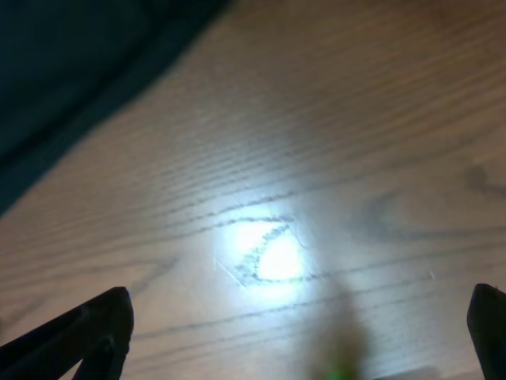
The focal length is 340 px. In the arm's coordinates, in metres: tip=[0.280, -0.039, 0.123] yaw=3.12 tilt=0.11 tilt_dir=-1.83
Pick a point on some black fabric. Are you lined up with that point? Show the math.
Black fabric: at (64, 56)
Spot straight below the gripper: (292, 176)
Offset right in the image: about -0.133 m
Offset up in the image: about 0.074 m
Image right, in the arm's axes = (cos(yaw), sin(yaw)) = (cos(3.12), sin(3.12)) = (-1.000, 0.022)
Image up, in the arm's axes = (-sin(yaw), cos(yaw)) = (-0.022, -1.000)
Move = offset right * image right + offset up * image up = -0.133 * (-1.000, 0.022) + 0.074 * (-0.022, -1.000) = (0.131, -0.077) m
Target = tip + move = (0.280, -0.039) + (0.131, -0.077) = (0.411, -0.116) m
Length of the move = sqrt(0.131^2 + (-0.077)^2) = 0.152 m
Lined up (within 0.02 m)? 0.152 >= 0.02, so no
